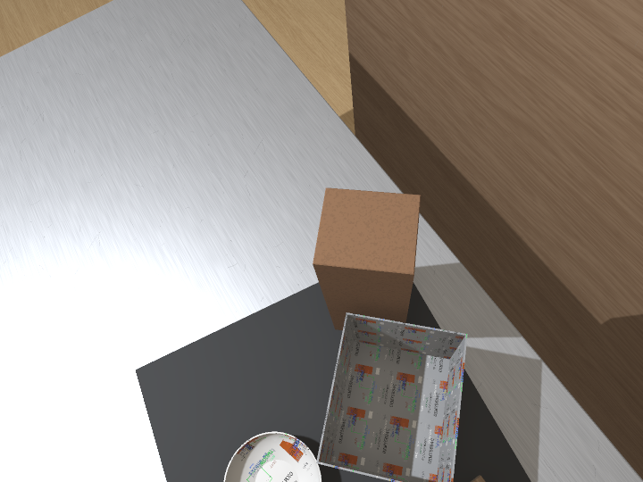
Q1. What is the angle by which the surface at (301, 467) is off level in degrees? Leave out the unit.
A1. 27

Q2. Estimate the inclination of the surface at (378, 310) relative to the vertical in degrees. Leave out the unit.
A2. 0

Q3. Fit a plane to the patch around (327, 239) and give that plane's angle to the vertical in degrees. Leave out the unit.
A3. 90

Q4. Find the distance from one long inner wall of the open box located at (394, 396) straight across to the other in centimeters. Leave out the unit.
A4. 12.0

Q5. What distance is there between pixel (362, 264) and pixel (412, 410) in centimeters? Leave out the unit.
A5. 25.3

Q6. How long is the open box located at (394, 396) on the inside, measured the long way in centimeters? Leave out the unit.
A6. 14.3

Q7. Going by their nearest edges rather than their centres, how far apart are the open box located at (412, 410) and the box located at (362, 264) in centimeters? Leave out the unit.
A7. 1.0

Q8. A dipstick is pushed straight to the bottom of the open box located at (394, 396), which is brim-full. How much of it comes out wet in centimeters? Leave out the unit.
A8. 12.4

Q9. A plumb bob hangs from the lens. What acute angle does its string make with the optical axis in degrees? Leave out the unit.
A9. 25

